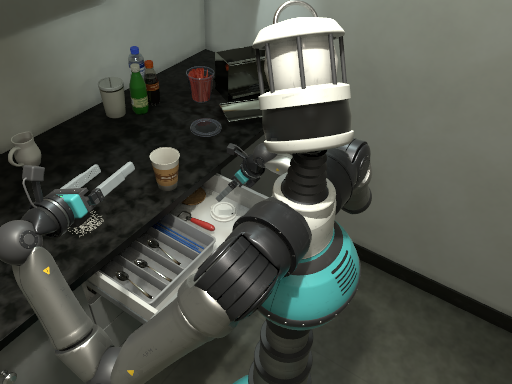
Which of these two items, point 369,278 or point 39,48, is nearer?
point 39,48

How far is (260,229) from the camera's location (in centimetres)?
67.2

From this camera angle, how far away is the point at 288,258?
2.229 ft

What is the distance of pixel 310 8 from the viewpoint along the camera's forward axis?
0.661 meters

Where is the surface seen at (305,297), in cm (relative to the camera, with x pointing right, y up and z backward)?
(8.2, -17.5, -75.4)

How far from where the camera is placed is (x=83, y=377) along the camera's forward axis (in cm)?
72.6

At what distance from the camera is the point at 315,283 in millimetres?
755

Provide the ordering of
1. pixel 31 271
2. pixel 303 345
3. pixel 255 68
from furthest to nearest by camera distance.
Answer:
pixel 255 68, pixel 303 345, pixel 31 271

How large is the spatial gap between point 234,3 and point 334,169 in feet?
4.585

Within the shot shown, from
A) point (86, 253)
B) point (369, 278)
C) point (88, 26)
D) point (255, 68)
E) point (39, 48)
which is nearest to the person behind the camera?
point (86, 253)

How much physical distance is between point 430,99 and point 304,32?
4.064 ft

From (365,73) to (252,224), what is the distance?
1.280m

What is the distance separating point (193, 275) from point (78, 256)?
591 mm

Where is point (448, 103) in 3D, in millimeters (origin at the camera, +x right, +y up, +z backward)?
(702, 323, -1654)

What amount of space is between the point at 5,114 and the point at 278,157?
889mm

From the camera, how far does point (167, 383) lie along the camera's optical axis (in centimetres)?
179.0

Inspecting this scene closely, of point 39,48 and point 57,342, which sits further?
point 39,48

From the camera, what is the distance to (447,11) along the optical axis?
1.494 m

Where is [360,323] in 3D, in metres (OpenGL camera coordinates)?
(0.469, -0.591, -2.038)

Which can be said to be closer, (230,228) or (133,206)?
(133,206)

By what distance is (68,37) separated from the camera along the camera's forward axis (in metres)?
1.514

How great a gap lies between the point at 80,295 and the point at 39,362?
19.3 centimetres

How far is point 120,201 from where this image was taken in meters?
1.327
